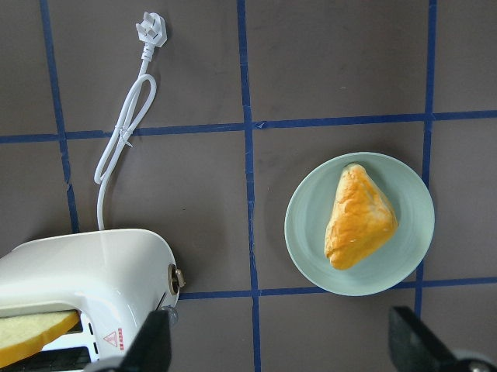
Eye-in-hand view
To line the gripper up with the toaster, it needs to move 0.152 metres to the left.
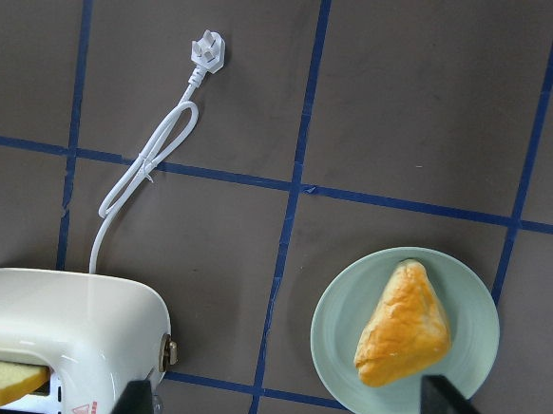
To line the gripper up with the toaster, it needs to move 0.139 metres to the left.
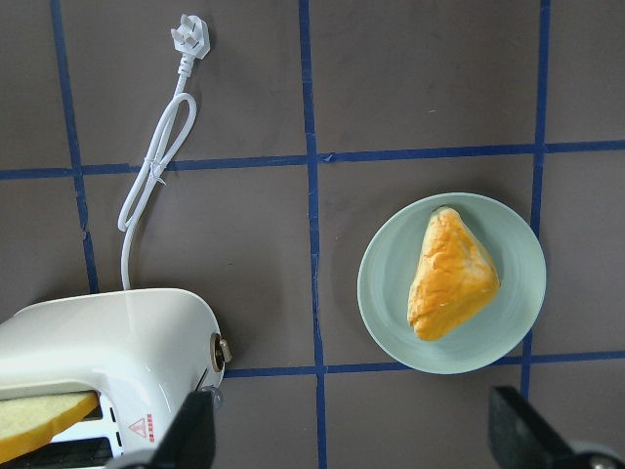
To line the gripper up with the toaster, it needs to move 0.153 metres to the left.
